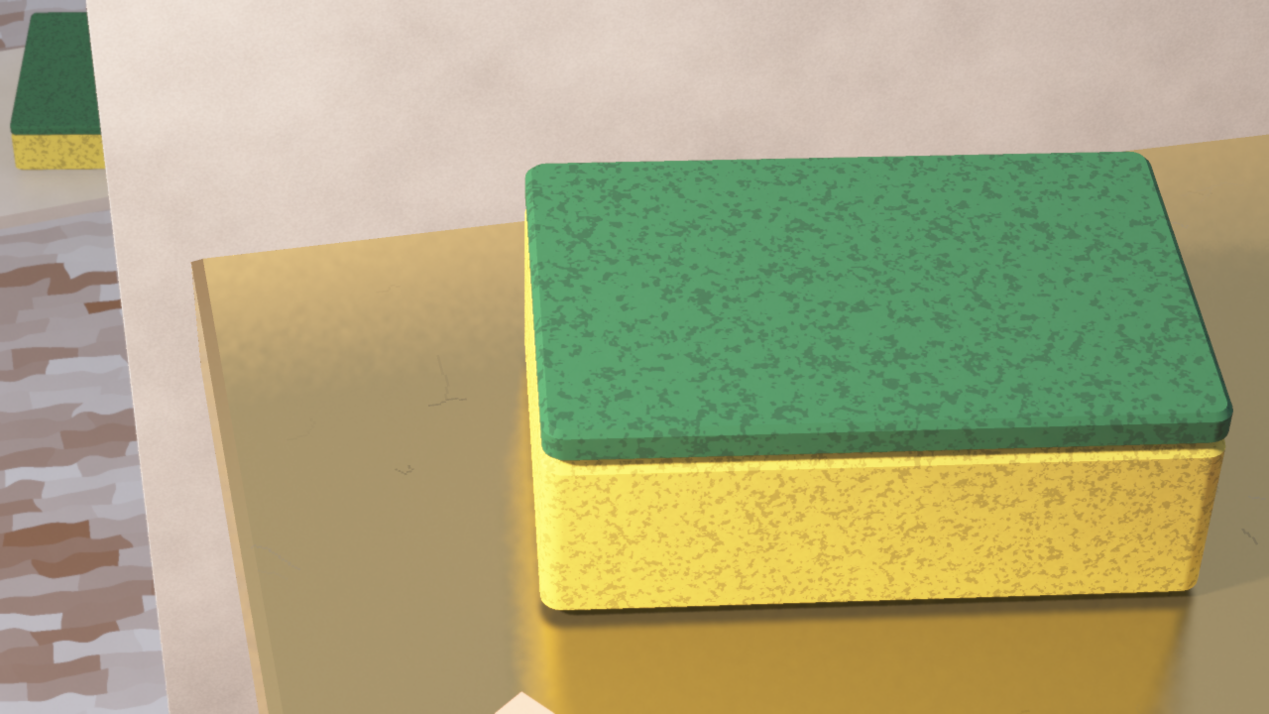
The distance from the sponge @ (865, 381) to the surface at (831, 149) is twelve inches.
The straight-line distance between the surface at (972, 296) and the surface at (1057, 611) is two inches.
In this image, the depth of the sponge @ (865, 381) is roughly seventeen inches.
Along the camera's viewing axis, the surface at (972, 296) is seventeen inches out.
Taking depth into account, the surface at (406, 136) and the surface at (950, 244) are eleven inches apart.
